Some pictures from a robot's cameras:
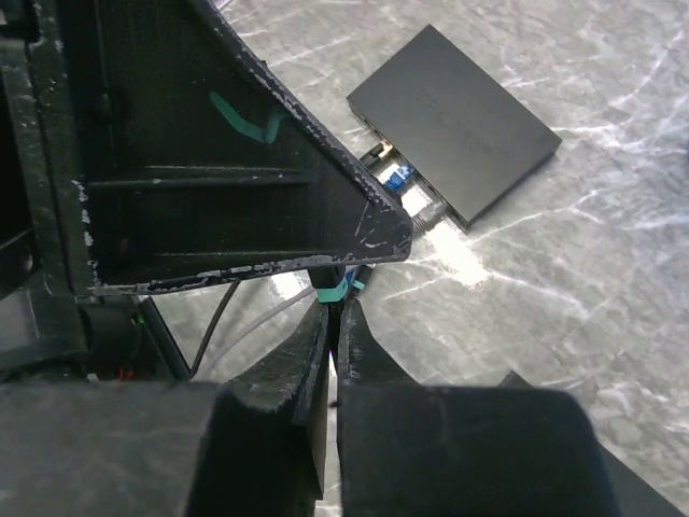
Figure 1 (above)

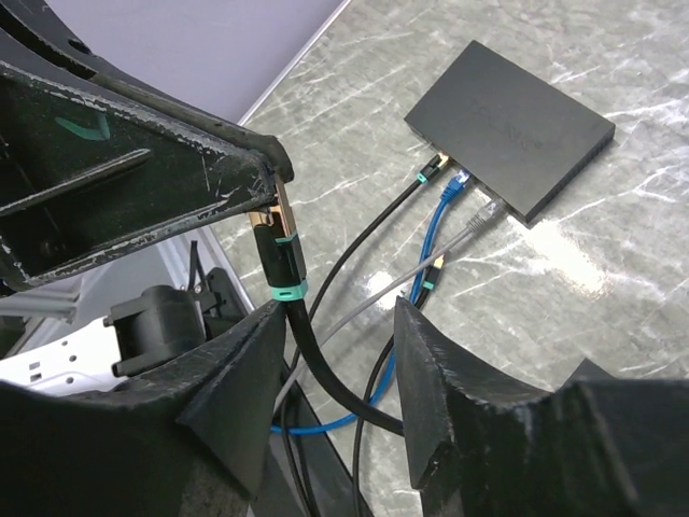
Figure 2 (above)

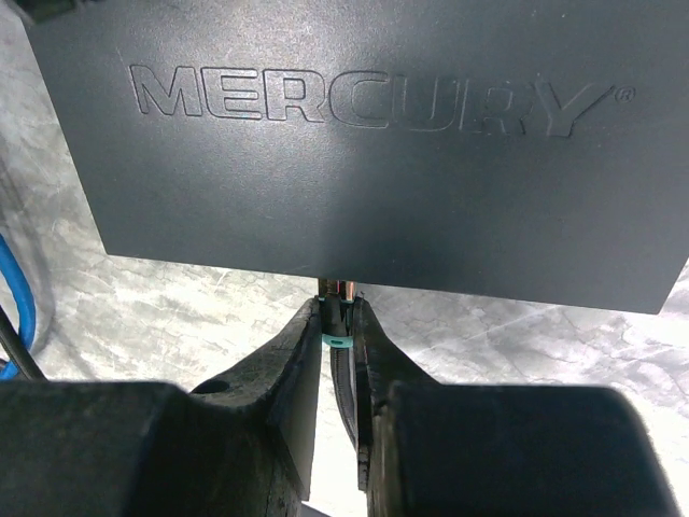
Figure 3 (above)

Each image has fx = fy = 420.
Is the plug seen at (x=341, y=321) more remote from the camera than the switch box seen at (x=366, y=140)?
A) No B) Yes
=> B
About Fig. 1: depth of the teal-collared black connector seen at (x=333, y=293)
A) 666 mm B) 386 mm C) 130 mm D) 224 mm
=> C
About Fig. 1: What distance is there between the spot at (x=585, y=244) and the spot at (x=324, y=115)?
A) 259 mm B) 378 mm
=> A
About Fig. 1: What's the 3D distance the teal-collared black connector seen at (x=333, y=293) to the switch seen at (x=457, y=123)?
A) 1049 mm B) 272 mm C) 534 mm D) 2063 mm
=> B
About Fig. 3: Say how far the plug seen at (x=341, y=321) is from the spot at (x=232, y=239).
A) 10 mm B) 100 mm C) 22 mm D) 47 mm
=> D
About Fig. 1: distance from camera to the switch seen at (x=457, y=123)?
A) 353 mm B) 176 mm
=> A
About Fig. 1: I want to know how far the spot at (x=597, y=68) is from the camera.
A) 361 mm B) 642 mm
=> A
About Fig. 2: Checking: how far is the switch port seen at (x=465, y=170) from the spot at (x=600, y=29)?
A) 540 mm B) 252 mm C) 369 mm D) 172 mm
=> D
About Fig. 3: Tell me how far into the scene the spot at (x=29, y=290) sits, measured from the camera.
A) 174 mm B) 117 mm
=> A
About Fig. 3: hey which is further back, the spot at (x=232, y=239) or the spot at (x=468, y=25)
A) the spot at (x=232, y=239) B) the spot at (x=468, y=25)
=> A
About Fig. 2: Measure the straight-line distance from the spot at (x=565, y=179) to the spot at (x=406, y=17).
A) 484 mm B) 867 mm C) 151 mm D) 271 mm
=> D
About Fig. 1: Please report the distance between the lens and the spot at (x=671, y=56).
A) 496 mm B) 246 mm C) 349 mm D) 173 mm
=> C
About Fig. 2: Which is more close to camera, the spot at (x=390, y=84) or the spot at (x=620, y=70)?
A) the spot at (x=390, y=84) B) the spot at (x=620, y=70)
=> B
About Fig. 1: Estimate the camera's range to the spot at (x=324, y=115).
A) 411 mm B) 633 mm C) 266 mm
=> A
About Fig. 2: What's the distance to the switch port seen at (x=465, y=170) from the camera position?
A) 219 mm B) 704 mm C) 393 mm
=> C
